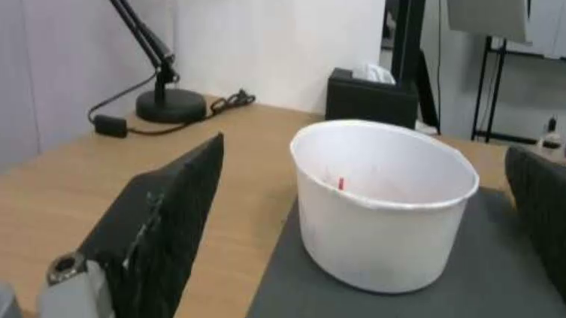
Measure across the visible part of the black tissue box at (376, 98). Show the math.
Physical size ≈ 19.9 cm
Endpoints: (326, 93), (417, 103)
Apparent size = √((417 - 326)² + (103 - 93)²) = 92 px
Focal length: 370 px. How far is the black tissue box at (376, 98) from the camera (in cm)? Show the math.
Distance from the camera = focal length × physical size / apparent size = 370 × 19.9 / 92 = 80.0 cm
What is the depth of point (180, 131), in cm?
73.9
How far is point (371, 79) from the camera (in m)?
0.835
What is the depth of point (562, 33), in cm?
257.3
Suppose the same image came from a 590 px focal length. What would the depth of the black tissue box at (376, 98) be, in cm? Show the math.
Distance from the camera = focal length × physical size / apparent size = 590 × 19.9 / 92 = 127.6 cm
